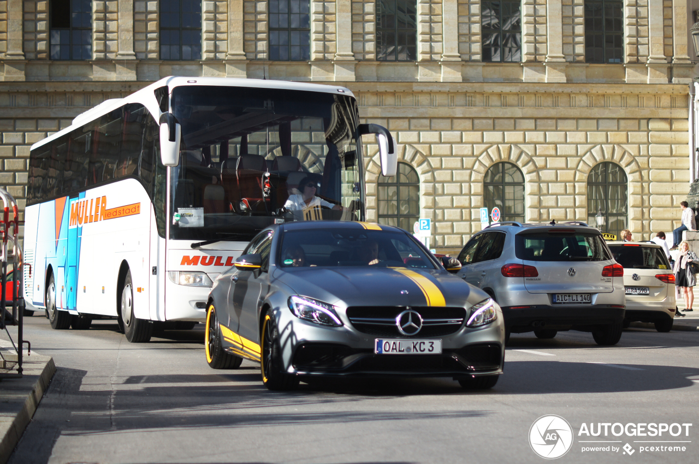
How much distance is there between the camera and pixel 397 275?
8.55 metres

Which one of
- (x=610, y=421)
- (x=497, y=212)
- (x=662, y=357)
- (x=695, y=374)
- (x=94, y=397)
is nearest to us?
(x=610, y=421)

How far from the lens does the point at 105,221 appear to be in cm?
1591

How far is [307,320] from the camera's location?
7.99 meters

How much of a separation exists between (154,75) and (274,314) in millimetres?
28392

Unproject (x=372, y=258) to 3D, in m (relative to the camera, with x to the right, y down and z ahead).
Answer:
(0.21, 0.24, 9.23)

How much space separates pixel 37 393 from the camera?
802 centimetres

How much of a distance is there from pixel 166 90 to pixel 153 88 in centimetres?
62

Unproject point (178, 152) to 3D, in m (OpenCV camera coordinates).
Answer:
(-2.13, -0.99, 12.48)

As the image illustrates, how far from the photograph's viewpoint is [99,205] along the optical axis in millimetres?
16359

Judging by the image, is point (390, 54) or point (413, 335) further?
point (390, 54)

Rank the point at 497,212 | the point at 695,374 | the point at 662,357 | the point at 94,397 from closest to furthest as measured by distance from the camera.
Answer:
the point at 94,397
the point at 695,374
the point at 662,357
the point at 497,212

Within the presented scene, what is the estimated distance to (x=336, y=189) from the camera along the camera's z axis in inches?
525

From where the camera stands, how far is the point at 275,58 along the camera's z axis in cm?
3588

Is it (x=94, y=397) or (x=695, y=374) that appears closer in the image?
(x=94, y=397)

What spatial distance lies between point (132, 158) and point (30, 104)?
874 inches

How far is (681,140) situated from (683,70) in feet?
8.47

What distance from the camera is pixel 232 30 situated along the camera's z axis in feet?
116

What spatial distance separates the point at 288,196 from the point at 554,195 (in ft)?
81.8

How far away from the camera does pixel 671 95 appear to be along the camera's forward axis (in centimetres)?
3697

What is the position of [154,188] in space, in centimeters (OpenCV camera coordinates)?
(-264, -60, 1358)

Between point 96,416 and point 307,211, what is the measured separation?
245 inches

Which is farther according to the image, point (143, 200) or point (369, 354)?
point (143, 200)
